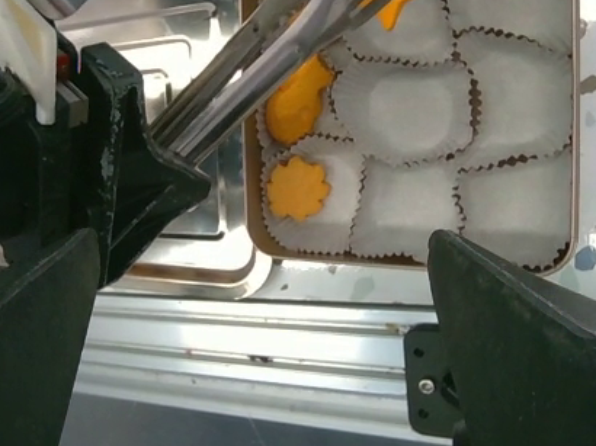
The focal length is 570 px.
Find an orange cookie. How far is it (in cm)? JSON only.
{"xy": [295, 189], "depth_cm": 38.0}
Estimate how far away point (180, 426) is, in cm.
45.3
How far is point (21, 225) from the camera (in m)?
0.19
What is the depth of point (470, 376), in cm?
11.8
